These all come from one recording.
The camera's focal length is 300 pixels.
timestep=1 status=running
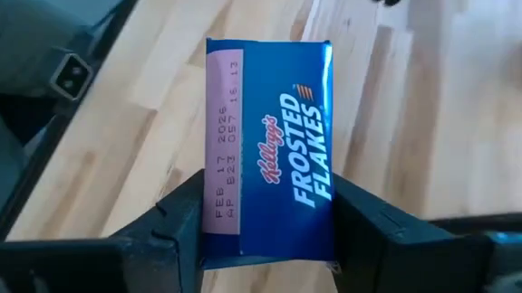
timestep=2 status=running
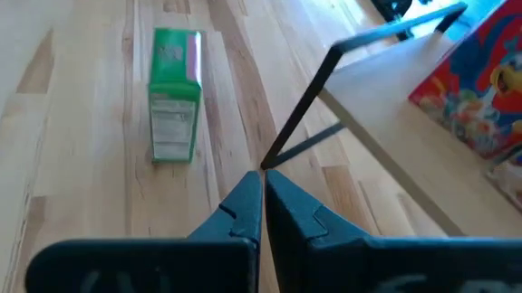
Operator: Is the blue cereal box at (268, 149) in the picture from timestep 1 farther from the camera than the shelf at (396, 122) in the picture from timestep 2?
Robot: no
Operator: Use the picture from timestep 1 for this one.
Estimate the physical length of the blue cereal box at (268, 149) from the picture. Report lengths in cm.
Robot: about 6.1 centimetres
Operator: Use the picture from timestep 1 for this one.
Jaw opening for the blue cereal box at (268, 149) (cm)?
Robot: about 3.6 centimetres
